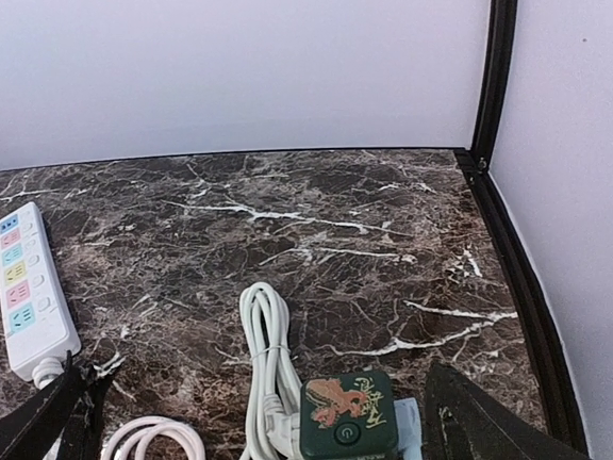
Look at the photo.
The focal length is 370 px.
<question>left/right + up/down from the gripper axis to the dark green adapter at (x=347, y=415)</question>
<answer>1.7 in right, 4.0 in down</answer>
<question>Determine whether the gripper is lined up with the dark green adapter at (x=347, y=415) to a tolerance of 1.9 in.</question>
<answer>no</answer>
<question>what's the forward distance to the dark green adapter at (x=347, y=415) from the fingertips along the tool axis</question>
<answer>2.0 in</answer>
